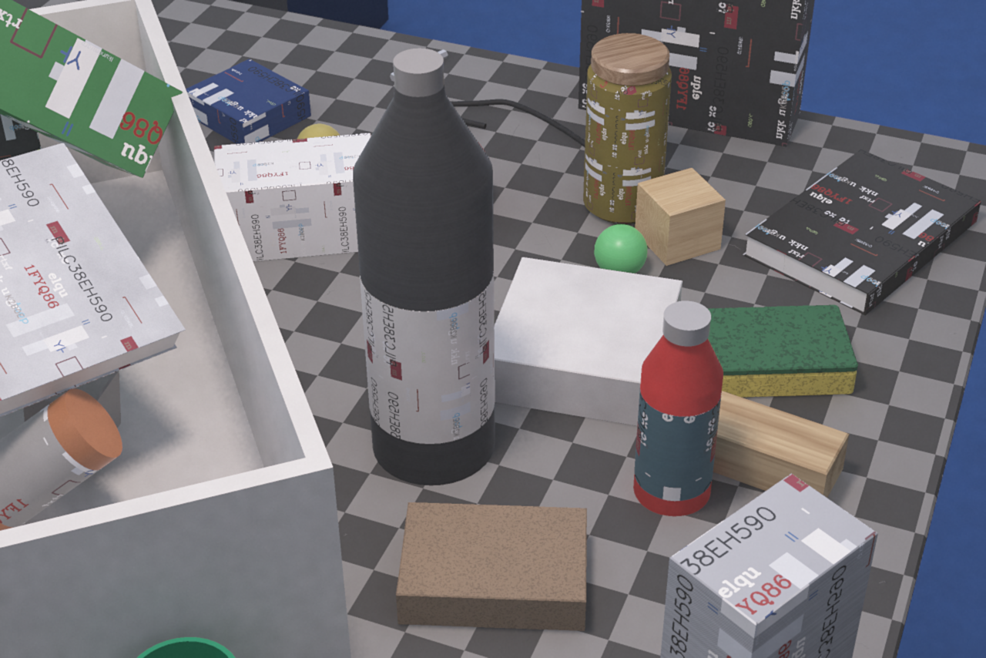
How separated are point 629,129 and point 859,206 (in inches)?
8.24

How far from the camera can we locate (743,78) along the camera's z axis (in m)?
1.43

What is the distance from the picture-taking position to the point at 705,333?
1.02 meters

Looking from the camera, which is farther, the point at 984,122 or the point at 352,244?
the point at 984,122

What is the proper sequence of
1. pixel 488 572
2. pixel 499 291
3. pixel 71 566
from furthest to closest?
1. pixel 499 291
2. pixel 488 572
3. pixel 71 566

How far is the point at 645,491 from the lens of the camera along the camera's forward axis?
109.5cm

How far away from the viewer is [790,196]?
1.39 metres

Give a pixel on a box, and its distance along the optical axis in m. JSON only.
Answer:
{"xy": [293, 194], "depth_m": 1.288}

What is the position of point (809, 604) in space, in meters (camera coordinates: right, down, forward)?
(0.167, 0.145, 0.848)

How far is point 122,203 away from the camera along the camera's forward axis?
1386 mm

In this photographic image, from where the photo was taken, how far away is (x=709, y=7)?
1.40 m

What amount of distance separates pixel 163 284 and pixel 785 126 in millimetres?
566

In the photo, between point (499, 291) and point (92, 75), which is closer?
point (92, 75)

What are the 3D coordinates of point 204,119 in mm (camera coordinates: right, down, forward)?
(-266, -193, 1482)

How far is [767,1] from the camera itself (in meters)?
1.37

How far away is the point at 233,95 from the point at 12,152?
0.942ft

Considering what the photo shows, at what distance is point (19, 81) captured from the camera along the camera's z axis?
3.720 feet

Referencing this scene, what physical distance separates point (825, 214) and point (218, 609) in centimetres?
64.6
